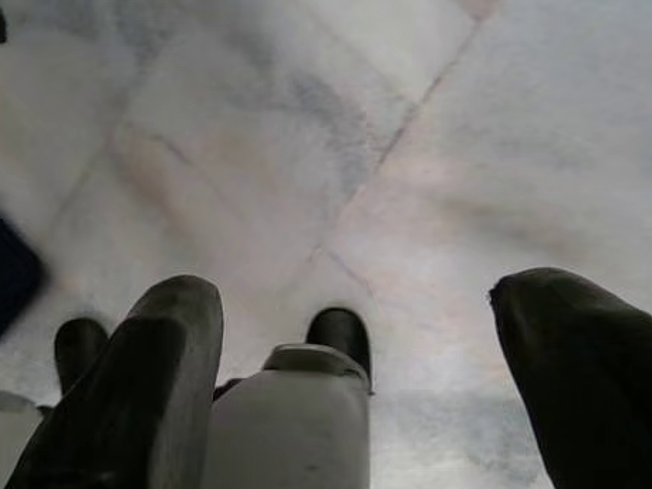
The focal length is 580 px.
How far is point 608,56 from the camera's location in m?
0.638

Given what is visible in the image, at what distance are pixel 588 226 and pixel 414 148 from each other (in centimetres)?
20.3

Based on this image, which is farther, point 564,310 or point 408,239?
point 408,239

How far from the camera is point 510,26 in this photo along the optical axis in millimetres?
639

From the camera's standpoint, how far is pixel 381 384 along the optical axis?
637 mm

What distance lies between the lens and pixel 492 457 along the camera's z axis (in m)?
0.632

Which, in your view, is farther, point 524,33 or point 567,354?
point 524,33

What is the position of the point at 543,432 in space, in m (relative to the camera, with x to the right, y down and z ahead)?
(0.032, 0.028, 0.089)

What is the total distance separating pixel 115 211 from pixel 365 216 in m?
0.288

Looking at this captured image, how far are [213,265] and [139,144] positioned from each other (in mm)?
166

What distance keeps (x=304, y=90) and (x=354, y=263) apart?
20.2 centimetres

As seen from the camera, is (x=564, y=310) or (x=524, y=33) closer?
(x=564, y=310)

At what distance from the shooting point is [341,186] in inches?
25.27

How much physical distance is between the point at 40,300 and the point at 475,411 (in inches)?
20.00

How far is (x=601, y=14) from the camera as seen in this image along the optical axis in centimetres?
63.8

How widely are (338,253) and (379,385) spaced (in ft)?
0.496

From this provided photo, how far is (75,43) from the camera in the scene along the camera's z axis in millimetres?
651

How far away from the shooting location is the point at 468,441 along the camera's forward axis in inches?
24.94

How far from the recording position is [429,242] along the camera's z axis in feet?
2.097

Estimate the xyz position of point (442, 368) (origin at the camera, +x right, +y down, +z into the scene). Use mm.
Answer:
(125, 134, 636)

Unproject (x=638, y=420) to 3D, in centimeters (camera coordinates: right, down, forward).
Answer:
(3.5, 2.0, 6.7)
